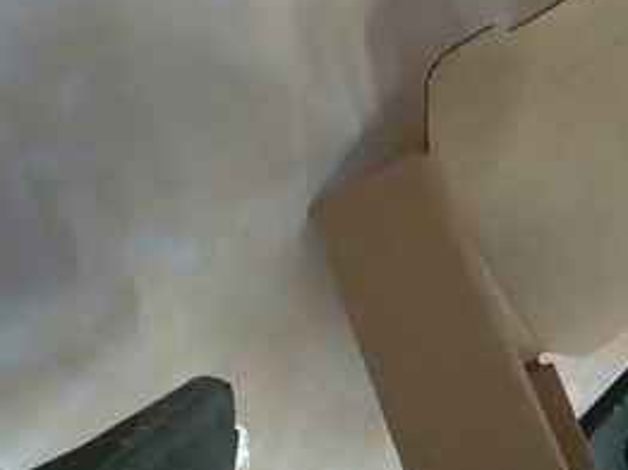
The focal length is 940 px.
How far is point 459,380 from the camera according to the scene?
16.1 centimetres

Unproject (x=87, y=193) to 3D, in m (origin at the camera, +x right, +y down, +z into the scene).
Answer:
(-0.033, -0.006, 0.145)

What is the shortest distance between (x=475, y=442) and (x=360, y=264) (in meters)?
0.04

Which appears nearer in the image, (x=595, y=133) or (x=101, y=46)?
(x=101, y=46)

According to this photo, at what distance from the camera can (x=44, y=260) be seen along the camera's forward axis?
0.14 meters

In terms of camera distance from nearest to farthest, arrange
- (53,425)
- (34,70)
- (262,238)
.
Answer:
1. (34,70)
2. (53,425)
3. (262,238)

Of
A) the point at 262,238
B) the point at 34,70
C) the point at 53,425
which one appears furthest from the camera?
the point at 262,238

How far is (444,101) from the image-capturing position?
18.3cm

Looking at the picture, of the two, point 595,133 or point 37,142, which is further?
point 595,133

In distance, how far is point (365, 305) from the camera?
173 mm

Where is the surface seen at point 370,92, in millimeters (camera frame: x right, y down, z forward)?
(12, -28, 188)

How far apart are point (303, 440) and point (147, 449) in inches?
4.45

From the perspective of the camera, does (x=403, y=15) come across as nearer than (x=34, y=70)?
No

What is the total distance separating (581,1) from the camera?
17.3cm

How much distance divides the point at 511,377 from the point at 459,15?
0.08 metres

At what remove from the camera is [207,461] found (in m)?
0.14

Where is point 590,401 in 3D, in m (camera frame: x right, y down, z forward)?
(0.122, 0.074, 0.400)

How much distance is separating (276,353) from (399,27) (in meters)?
0.07

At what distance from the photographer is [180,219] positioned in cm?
16.3

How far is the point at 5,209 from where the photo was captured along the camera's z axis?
0.447 ft

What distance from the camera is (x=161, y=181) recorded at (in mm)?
156

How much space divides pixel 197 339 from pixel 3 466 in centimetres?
4.0

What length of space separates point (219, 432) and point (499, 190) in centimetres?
9.1
